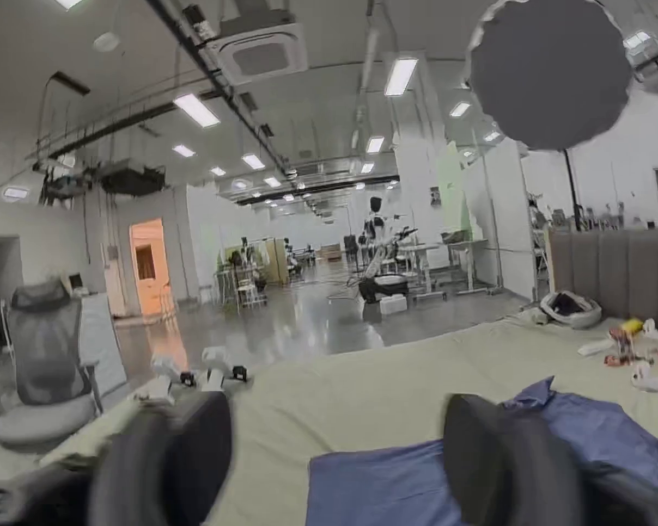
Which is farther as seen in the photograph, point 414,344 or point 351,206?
point 351,206

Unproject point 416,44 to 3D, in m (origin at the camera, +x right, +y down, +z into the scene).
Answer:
(1.909, -4.859, 5.555)

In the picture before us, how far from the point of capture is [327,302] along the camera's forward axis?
16.956 ft

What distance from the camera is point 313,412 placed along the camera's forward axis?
0.813 m

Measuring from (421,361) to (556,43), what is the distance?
57.08 inches

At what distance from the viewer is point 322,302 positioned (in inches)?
209.99

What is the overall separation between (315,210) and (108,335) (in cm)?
611.9

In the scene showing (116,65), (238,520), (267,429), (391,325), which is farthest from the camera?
(116,65)

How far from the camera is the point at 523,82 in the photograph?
1.059 m

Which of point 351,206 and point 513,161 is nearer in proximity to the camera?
point 513,161

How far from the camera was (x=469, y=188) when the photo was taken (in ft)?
13.542

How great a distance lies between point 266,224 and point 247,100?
3328 millimetres

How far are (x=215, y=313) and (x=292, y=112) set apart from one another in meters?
5.535

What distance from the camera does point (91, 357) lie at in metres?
2.007

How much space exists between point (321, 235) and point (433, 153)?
11.070 feet

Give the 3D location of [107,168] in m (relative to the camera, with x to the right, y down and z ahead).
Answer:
(-4.994, -2.100, 5.600)

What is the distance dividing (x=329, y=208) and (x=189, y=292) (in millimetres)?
4066

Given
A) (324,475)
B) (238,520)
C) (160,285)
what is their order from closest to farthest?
(238,520) → (324,475) → (160,285)

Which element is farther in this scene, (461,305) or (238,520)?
(461,305)

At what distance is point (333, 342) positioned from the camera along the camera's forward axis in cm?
309.2

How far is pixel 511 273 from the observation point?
325.0cm

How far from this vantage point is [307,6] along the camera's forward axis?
4.255 metres

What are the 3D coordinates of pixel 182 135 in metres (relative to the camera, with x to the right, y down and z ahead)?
(-3.891, -3.350, 7.156)
